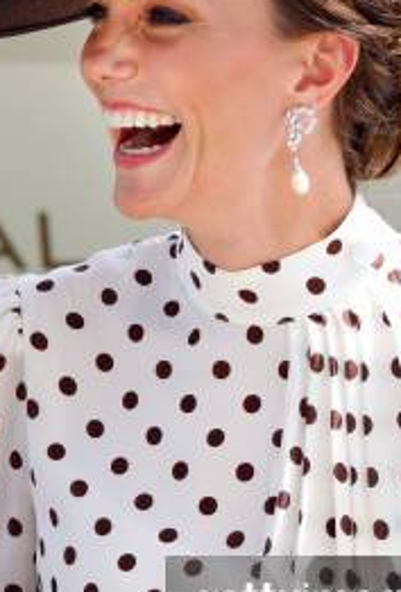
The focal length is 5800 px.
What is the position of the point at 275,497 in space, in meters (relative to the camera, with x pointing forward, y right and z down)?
(4.78, 0.06, 0.17)

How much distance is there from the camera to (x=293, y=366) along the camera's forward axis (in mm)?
4879

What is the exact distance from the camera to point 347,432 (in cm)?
487

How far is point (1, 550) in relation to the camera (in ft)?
16.1

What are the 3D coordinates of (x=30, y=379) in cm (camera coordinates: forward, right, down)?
(490, -14, 7)

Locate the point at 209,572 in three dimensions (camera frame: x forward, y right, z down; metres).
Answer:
(4.72, 0.01, 0.23)

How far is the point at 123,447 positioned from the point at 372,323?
262 mm

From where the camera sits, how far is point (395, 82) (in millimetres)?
4991

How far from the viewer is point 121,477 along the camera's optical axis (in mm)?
4809

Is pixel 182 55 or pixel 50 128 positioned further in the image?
pixel 50 128

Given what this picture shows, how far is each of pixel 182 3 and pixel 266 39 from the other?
75 millimetres

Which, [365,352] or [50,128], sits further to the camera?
[50,128]

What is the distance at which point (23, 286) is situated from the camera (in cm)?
502

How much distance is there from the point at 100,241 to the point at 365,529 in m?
2.38

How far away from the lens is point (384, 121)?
16.5 ft

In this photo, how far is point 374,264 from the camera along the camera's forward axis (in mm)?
4977

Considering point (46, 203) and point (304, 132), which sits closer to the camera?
point (304, 132)

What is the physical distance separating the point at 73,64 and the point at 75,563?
246cm

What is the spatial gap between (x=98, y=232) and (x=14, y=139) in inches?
6.2

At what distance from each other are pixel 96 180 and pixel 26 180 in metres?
0.09

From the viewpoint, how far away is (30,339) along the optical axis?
4932mm
